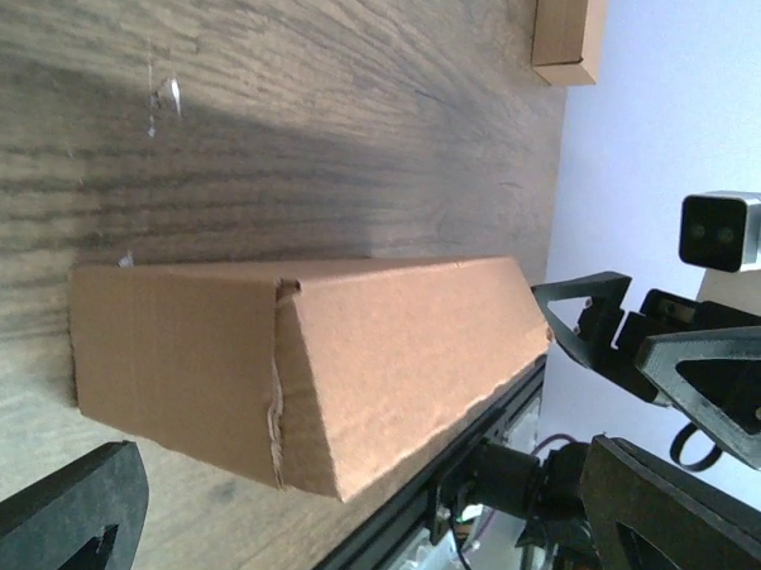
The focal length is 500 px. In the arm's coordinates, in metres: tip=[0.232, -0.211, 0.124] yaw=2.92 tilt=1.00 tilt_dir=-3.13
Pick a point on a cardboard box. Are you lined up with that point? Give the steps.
Cardboard box: at (298, 374)
Spot straight below the gripper: (57, 349)
Error right in the picture ~ 0.010 m
Error up in the picture ~ 0.010 m (measured in the arm's xy plane; from this camera angle, the point appears below the landing spot)
Picture right, in the arm's axes = (cos(yaw), sin(yaw)) = (cos(2.92), sin(2.92)) = (-0.976, 0.220)
Picture up, in the arm's axes = (-sin(yaw), cos(yaw)) = (-0.220, -0.976)
Move = error right * picture right + error up * picture up = 0.010 * (-0.976, 0.220) + 0.010 * (-0.220, -0.976) = (-0.012, -0.008) m
Goal = tip + move = (0.232, -0.211) + (-0.012, -0.008) = (0.220, -0.219) m
Distance to move = sqrt((-0.012)**2 + (-0.008)**2) = 0.014 m
Lined up (within 0.02 m)? 0.014 < 0.02, so yes
